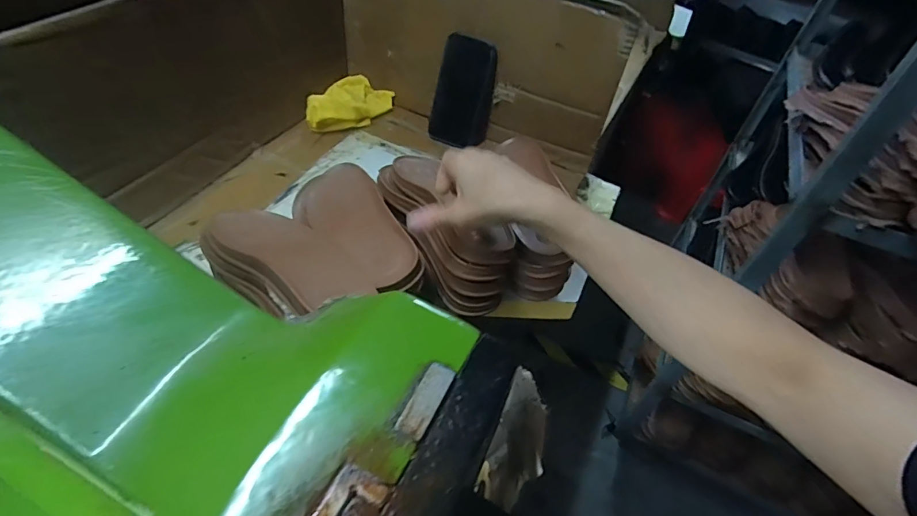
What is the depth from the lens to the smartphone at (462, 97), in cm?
73.5
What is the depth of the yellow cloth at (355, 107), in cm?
78.0
